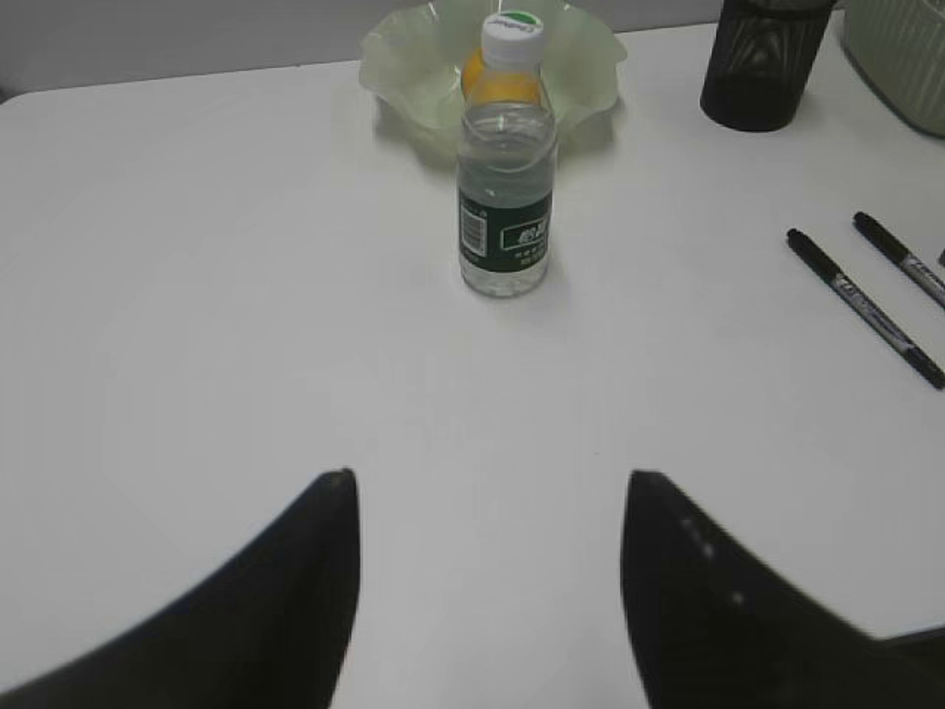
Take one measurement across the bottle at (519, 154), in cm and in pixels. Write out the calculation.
Real size: about 5.5 cm
Edges: (458, 151), (555, 156)
Size in the image = sqrt((555 - 458)^2 + (156 - 151)^2) = 97 px
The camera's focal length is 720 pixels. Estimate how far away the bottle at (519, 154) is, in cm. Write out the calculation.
Depth = focal length * real size / size in the image = 720 * 5.5 / 97 = 40.8 cm
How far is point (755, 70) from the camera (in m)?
0.564
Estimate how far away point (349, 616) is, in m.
0.113
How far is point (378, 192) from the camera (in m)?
0.547
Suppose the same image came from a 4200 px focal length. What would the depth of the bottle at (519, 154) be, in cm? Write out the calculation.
Depth = focal length * real size / size in the image = 4200 * 5.5 / 97 = 238.1 cm
